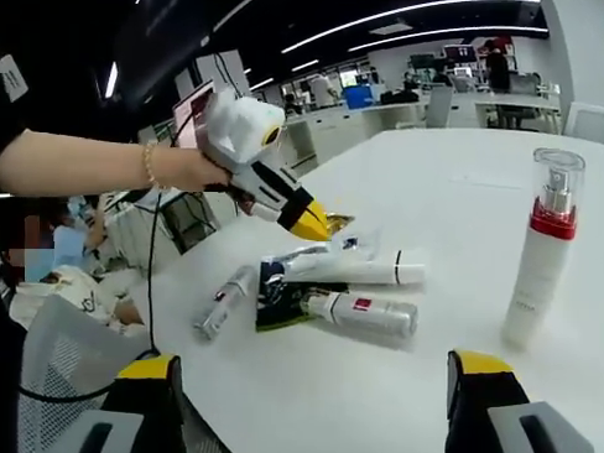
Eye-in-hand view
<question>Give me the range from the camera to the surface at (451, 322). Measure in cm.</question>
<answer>It's 21.7 centimeters away.</answer>
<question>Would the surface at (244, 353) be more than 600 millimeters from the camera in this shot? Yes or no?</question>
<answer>no</answer>
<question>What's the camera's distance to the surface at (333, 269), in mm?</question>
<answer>Its depth is about 324 millimeters.</answer>
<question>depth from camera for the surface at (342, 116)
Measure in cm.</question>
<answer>The surface at (342, 116) sits about 263.2 centimeters away.</answer>
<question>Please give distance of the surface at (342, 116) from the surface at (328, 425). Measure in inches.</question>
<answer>Just about 111.8 inches.</answer>
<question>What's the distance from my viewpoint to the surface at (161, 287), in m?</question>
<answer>Approximately 0.464 meters.</answer>
